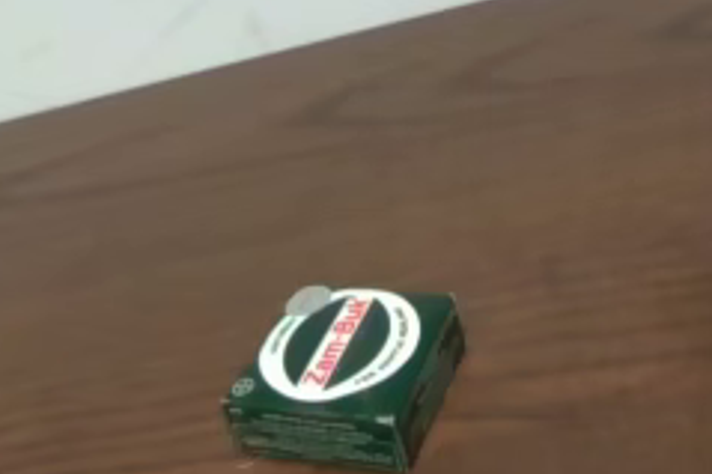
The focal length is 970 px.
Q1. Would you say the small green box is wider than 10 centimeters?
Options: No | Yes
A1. No

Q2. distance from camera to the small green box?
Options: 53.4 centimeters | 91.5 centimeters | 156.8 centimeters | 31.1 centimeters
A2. 31.1 centimeters

